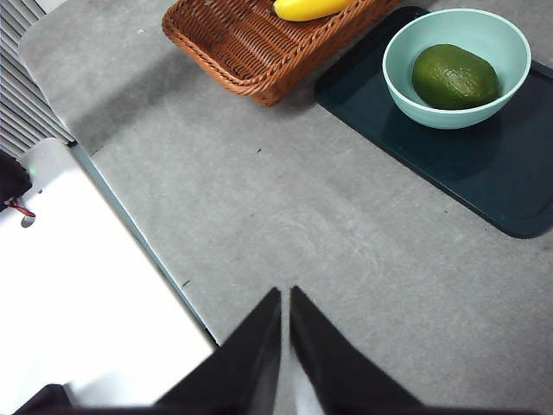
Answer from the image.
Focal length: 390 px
Q1. Using depth, how far is point (162, 54) from point (30, 222), in centimetres?
A1. 27

Q2. How far does point (79, 308) sit from point (221, 308), in centimetres?
A2. 15

Q3. Give the pixel coordinates of the bowl.
A3. (406, 82)

Q4. Do you have the worktop in sight? Reply YES or NO.
A4. YES.

